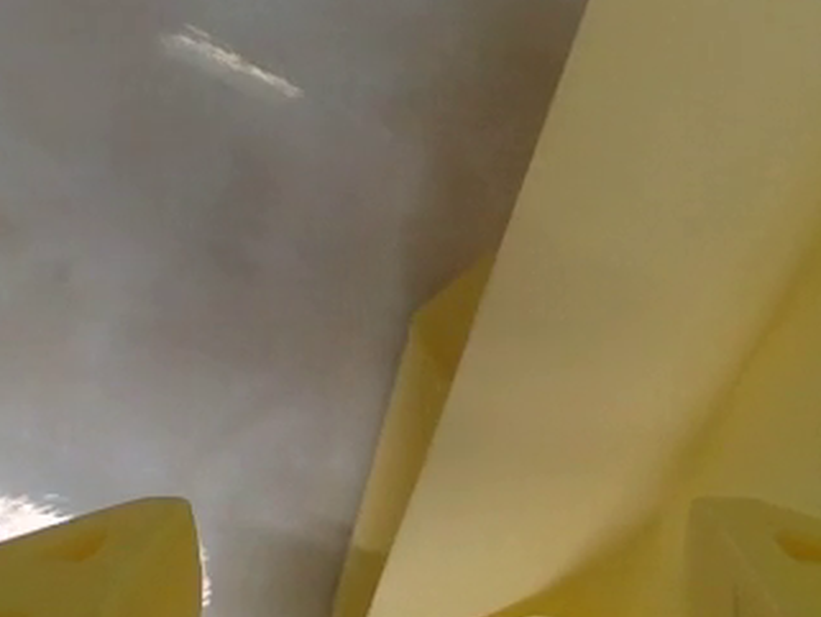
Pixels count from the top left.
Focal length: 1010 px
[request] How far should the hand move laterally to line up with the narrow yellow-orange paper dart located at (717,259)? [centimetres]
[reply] Best guess: 3.3 cm right.
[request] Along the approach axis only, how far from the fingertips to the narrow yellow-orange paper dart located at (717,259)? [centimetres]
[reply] 3.5 cm in the pointing direction.
